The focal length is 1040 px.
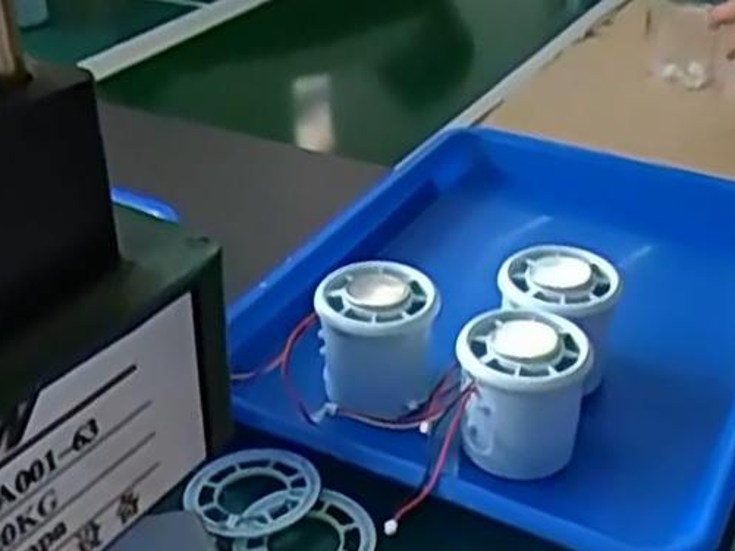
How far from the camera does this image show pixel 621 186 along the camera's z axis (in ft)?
2.242

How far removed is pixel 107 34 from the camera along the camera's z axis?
116.9cm

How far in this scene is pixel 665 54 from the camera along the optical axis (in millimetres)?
896

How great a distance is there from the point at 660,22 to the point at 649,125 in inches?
3.62

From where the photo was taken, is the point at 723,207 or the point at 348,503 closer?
the point at 348,503

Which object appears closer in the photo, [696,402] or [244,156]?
[696,402]

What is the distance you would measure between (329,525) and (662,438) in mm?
170

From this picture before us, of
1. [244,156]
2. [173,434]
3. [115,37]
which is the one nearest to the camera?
[173,434]

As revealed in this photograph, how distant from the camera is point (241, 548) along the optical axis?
41.8 cm

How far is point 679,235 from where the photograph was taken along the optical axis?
2.207 feet

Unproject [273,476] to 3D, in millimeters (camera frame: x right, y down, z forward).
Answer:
(-41, 89, 457)

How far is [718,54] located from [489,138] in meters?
0.248

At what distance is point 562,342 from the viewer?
1.504 feet

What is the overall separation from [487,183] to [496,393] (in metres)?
0.306

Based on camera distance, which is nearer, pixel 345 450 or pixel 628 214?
pixel 345 450

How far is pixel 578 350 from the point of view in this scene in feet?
1.477

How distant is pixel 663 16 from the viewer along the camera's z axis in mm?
906

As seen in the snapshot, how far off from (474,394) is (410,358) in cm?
4.7

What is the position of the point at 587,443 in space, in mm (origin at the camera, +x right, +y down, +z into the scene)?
(103, 78, 488)

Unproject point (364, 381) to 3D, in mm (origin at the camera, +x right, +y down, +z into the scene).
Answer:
(-1, 50, 491)

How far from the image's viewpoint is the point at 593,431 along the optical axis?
0.493 metres

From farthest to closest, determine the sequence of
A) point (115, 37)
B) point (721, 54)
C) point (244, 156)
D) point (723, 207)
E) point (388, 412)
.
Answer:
point (115, 37) → point (721, 54) → point (244, 156) → point (723, 207) → point (388, 412)

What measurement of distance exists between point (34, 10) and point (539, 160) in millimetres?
576
